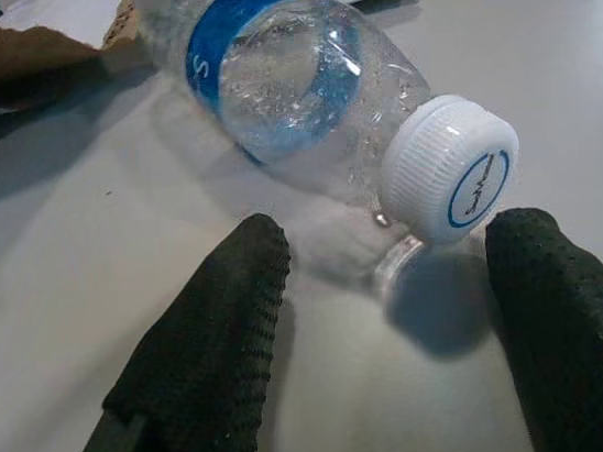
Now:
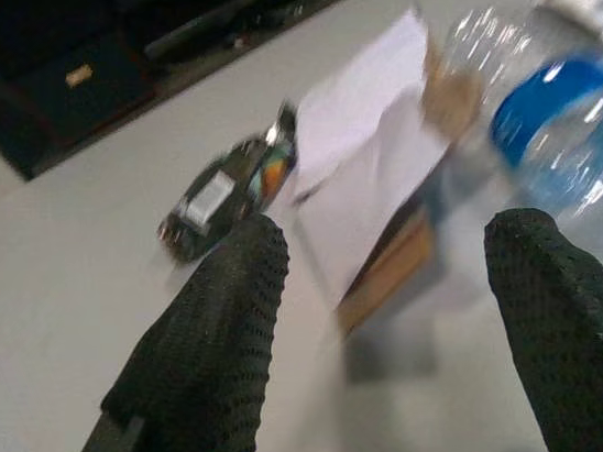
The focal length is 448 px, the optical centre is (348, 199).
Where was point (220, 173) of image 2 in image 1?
out of view
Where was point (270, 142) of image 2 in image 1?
out of view
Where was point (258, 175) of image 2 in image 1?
out of view
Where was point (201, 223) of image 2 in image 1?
out of view
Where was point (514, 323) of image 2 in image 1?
on the gripper
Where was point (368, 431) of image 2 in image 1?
out of view
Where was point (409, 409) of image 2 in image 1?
out of view
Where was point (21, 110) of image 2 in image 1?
out of view
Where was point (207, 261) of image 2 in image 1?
on the gripper
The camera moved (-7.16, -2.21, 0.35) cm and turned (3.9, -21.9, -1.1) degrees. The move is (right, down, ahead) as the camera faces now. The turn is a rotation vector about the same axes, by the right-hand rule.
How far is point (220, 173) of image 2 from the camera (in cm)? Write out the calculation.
Same point in image 1: out of view, so can't triangulate
Depth by eye ~ 23.9 cm
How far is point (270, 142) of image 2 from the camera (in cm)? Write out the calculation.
Same point in image 1: out of view, so can't triangulate
Depth by eye ~ 27.3 cm
